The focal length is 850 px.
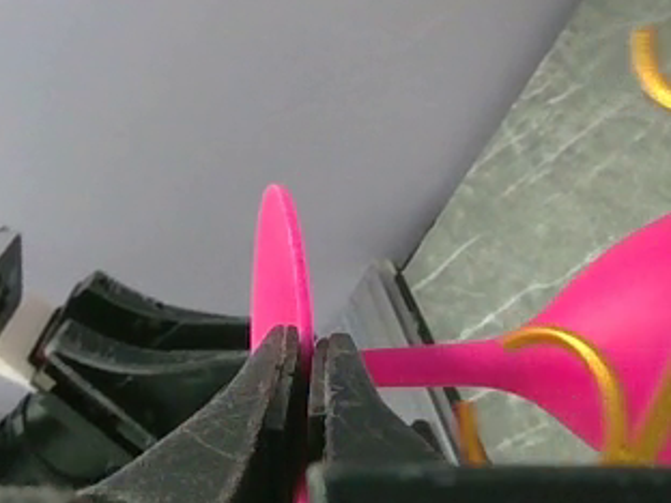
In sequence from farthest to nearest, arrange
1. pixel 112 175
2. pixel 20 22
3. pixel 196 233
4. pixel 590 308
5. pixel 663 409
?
pixel 196 233 > pixel 112 175 > pixel 20 22 > pixel 590 308 > pixel 663 409

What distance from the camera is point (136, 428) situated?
0.404 meters

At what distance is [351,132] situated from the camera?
0.762 metres

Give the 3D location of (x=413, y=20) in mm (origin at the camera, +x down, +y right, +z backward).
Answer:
(-194, 66, -707)

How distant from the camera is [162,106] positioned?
70.1 centimetres

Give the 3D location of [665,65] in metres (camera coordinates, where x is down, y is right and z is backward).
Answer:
(-0.132, 0.235, -0.594)

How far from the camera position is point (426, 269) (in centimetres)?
79.4

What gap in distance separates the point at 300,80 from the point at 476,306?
243 mm

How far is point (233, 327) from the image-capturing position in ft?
1.428

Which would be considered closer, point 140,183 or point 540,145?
point 540,145

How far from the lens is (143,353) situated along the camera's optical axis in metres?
0.412

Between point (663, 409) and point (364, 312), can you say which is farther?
point (364, 312)

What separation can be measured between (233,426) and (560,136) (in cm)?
61.9

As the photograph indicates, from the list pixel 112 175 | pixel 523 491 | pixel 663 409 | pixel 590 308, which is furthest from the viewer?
pixel 112 175

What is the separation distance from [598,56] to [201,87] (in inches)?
12.62

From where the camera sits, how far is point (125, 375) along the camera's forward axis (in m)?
0.397

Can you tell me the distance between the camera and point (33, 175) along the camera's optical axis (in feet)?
2.333

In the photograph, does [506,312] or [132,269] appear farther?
[132,269]

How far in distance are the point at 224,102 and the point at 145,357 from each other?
1.151 ft

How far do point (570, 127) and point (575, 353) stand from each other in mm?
525

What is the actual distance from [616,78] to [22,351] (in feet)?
1.525

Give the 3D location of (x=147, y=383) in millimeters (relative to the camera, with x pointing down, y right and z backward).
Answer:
(62, -89, -400)

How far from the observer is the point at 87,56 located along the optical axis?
2.164 feet
